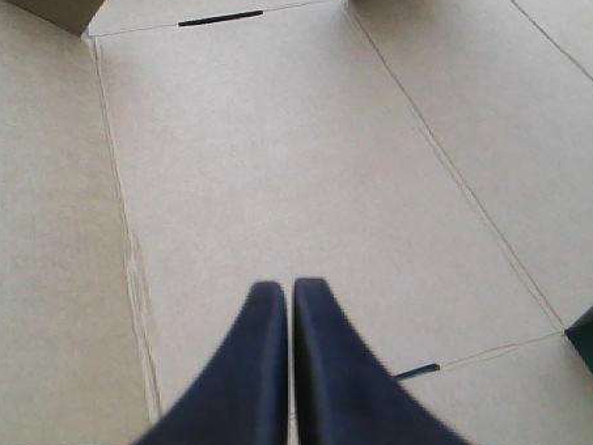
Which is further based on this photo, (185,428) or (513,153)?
(513,153)

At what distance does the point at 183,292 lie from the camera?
0.310 meters

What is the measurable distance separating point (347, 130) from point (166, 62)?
130 millimetres

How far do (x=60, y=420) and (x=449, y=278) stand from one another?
0.600ft

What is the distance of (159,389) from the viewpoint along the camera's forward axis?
0.918ft

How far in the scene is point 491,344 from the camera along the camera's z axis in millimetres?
299

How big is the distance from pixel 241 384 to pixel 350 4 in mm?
421

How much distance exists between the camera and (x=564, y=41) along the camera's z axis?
0.441 metres

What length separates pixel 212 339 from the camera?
29.5cm

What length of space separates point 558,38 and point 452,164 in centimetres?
15.2

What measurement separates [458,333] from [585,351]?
0.180ft

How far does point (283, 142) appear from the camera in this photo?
0.373 meters

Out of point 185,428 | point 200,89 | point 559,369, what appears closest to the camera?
point 185,428

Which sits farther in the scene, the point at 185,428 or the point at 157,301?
the point at 157,301

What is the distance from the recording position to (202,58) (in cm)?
41.9

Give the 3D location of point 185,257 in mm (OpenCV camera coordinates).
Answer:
(-55, 17, 322)

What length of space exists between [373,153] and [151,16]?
198 millimetres

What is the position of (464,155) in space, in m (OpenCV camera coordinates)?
(0.096, -0.039, 0.371)

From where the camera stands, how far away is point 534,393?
28.6 cm

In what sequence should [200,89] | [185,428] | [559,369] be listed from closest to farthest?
[185,428], [559,369], [200,89]

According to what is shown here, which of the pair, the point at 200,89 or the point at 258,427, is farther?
the point at 200,89

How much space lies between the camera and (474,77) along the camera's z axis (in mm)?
414

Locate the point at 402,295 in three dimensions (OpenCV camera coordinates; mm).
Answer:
(50, 34, 313)
